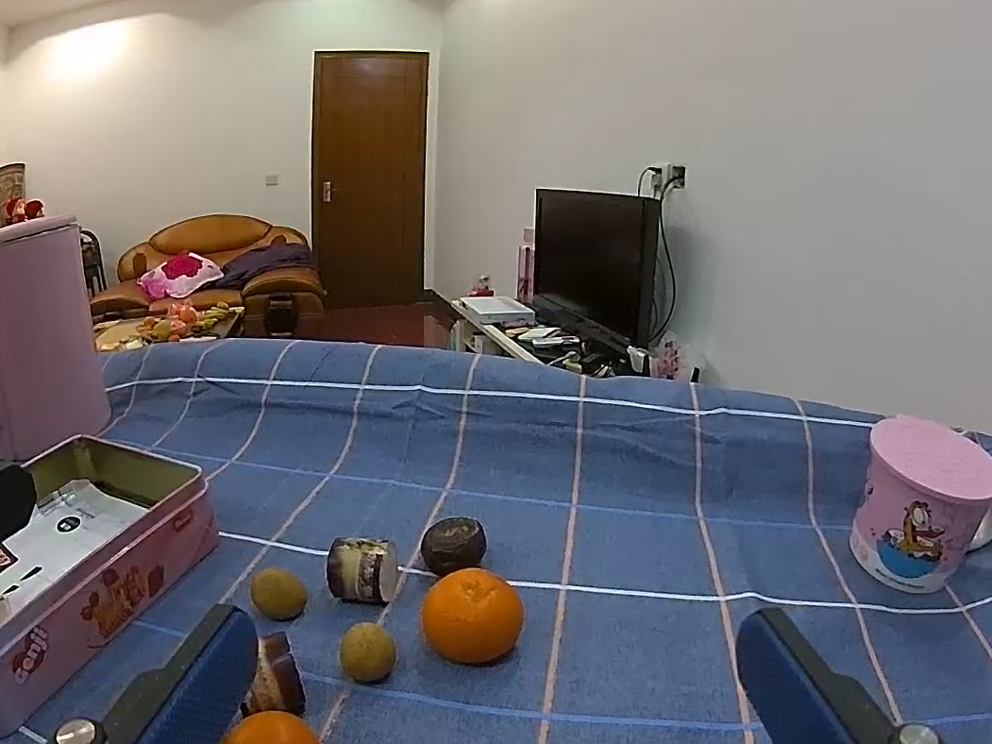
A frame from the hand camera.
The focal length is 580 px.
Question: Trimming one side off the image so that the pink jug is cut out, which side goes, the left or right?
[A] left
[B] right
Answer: A

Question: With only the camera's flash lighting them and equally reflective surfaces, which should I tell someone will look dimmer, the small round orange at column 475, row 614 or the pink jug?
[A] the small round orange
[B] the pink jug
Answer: B

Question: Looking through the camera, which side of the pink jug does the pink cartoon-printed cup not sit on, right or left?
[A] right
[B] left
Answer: B

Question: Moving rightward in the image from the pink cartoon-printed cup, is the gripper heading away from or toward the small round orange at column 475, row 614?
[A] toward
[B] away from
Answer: B

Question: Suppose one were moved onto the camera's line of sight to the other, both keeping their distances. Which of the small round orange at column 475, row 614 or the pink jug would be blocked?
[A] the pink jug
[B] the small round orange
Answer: A

